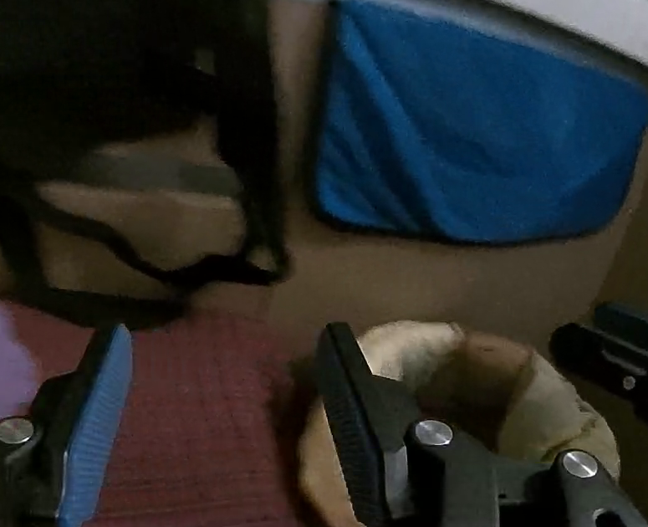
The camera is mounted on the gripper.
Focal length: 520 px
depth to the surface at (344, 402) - 9.8 centimeters
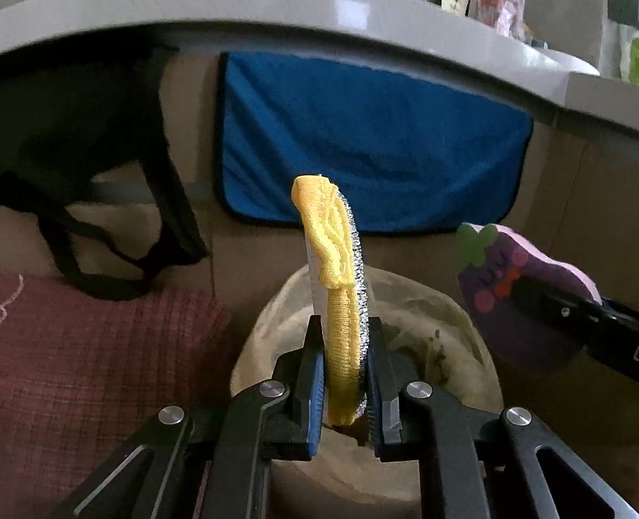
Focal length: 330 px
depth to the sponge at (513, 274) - 16.8 centimeters
